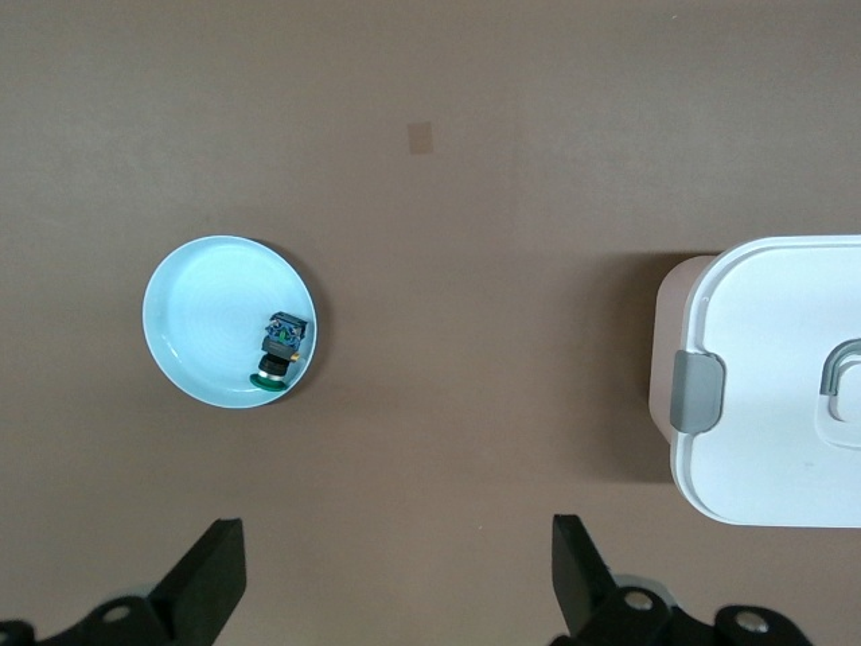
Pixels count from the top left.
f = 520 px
the blue plate seen at (213, 295) width estimate ... 7.3 inches.
